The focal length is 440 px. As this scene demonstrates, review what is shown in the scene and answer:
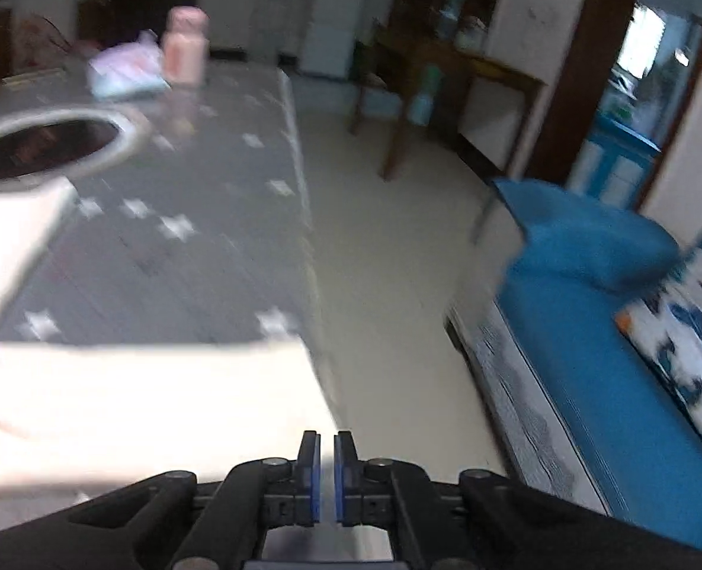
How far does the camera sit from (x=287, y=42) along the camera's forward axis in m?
4.13

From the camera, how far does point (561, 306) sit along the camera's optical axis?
96.1cm

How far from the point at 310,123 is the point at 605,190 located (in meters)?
2.07

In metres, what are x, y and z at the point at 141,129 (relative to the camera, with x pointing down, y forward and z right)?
(-0.217, 0.521, -0.277)

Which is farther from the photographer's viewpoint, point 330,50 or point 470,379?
point 330,50

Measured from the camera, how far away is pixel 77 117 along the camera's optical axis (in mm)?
546

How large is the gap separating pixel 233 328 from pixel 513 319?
852 millimetres

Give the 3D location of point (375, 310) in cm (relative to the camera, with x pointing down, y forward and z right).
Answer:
(7.9, 138.3, 7.6)

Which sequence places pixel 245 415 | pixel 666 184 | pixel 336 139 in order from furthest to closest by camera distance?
pixel 336 139 → pixel 666 184 → pixel 245 415

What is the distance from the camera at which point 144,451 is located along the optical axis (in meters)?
0.18

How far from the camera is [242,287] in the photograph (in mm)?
300

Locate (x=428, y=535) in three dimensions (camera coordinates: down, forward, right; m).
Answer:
(0.039, 0.061, 0.013)

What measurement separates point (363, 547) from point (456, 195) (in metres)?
2.32

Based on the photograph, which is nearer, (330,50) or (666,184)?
(666,184)

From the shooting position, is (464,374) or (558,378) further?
(464,374)

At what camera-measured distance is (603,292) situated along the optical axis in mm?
1089

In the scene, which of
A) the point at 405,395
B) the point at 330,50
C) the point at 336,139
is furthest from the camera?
the point at 330,50

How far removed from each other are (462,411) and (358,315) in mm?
432

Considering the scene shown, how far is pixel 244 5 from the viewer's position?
3894 mm

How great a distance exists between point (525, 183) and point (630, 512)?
84.7 cm

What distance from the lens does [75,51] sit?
2.79 metres

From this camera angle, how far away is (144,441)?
184mm

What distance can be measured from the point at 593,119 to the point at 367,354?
1.92 m
